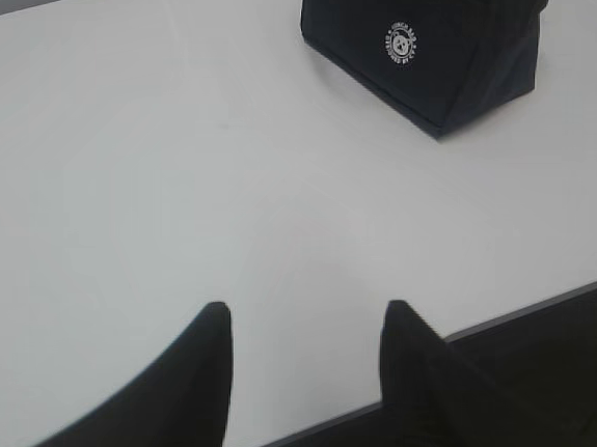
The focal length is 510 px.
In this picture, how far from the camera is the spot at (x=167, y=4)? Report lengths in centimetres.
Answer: 59.1
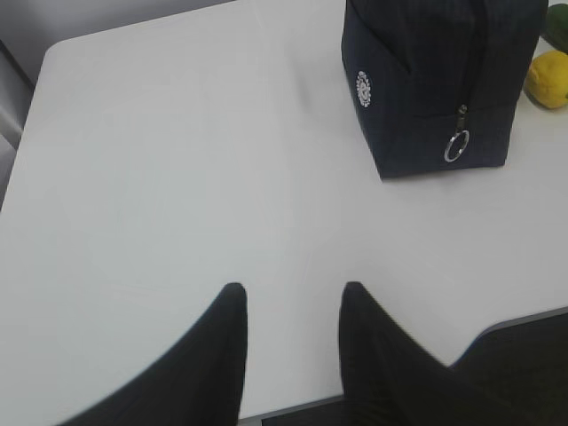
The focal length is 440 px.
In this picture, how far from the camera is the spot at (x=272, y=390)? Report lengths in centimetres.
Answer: 27.5
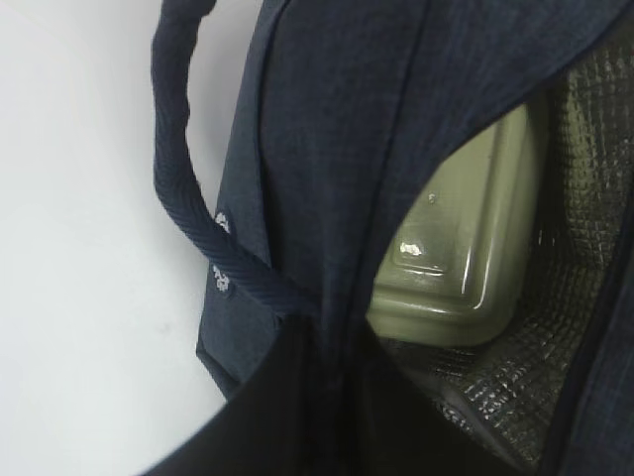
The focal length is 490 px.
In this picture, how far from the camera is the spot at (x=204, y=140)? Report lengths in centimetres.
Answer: 23.2
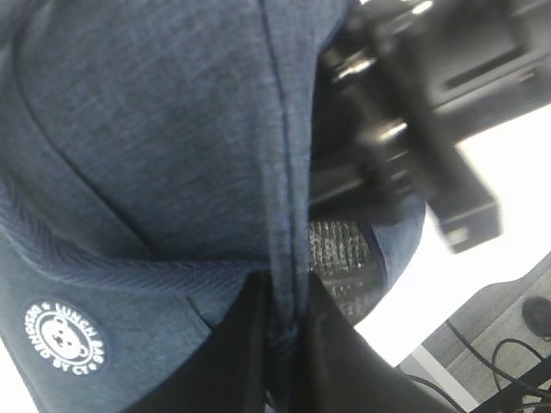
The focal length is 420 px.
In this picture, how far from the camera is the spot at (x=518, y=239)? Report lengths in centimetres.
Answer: 41.4
